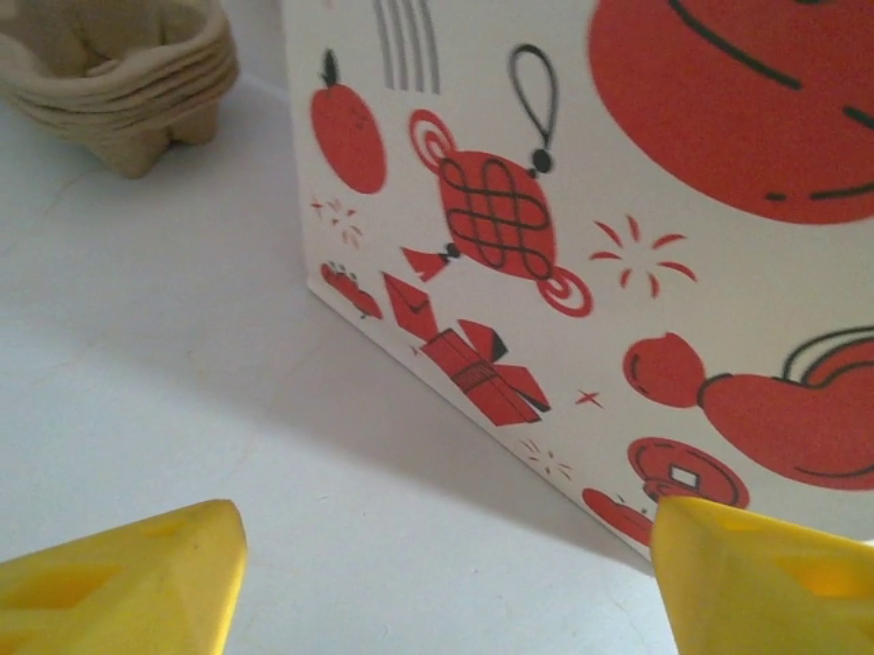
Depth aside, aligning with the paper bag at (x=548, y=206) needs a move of 2.3cm to the right and 4.4cm up.
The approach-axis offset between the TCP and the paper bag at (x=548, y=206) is 5.3cm.
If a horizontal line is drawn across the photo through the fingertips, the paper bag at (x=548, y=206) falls above it.
